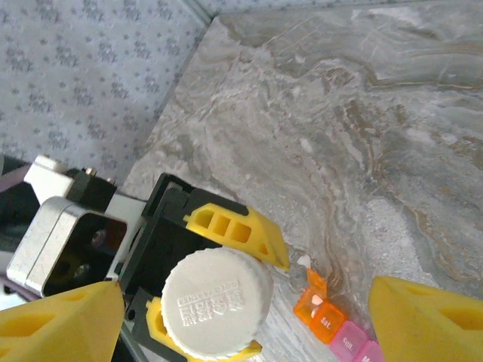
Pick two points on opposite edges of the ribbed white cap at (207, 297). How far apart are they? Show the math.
Actual size ≈ 4.0 cm
Endpoints: (169, 275), (258, 328)
Size in the image = √((258 − 169)² + (328 − 275)²) = 104 px
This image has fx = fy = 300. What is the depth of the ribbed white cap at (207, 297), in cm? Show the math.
Depth = focal length × actual size / size in the image = 300 × 4.0 / 104 = 11.5 cm
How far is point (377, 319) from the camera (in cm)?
8.9
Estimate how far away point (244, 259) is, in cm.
11.7
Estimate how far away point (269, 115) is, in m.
0.533
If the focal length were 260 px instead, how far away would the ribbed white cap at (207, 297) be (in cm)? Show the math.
Depth = focal length × actual size / size in the image = 260 × 4.0 / 104 = 10.0 cm
